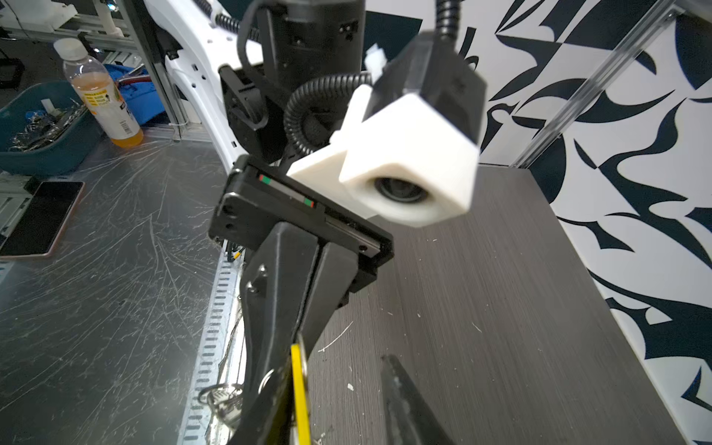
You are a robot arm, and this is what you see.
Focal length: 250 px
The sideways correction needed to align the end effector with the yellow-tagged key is 1.2cm left.
